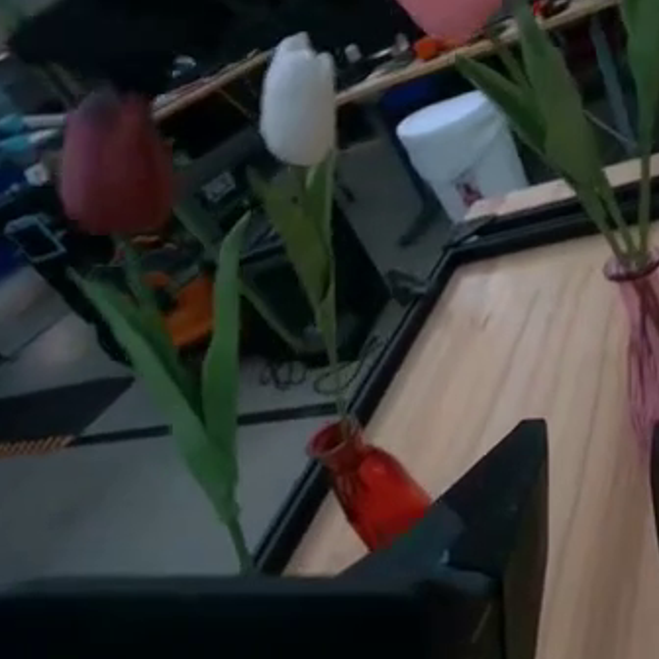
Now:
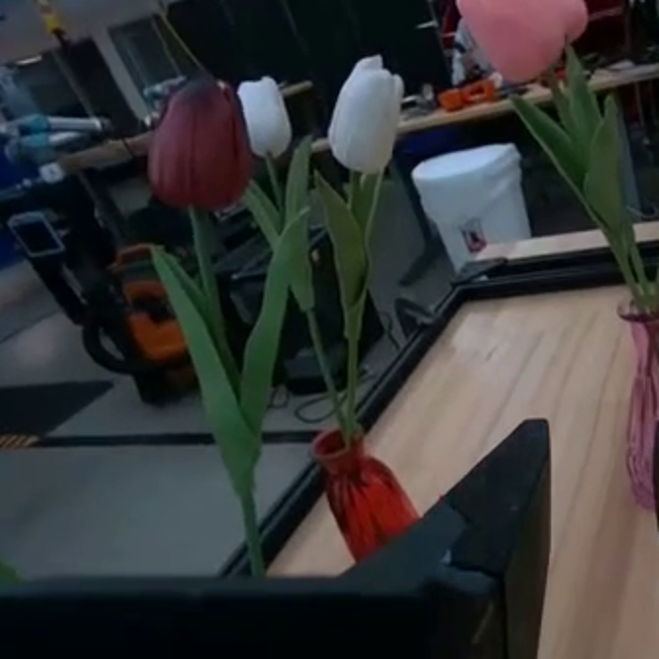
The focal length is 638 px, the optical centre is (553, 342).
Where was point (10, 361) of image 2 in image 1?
[34, 366]
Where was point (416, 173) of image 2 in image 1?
[401, 130]
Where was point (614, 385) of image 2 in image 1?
[615, 338]
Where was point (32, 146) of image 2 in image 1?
[11, 149]
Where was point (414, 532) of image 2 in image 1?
on the gripper
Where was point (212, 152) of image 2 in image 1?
[121, 171]
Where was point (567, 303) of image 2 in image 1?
[561, 255]
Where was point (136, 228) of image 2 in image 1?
hidden
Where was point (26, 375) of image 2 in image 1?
[51, 379]
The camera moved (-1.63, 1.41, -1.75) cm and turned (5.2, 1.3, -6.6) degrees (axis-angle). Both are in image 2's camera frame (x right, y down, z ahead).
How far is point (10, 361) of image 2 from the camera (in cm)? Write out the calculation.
Match in image 1: (34, 366)
Lens distortion: too large to triangulate
Estimated depth ≈ 364.8 cm
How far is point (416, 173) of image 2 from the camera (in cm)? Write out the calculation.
Match in image 1: (401, 130)
Lens distortion: small
With the camera's turn undone = (401, 130) rotated by (-5.2, -1.3, 6.6) degrees = (412, 175)
Parallax in x = 412 - 416 = -4 px, too small to triangulate
Estimated depth ≈ 267.3 cm
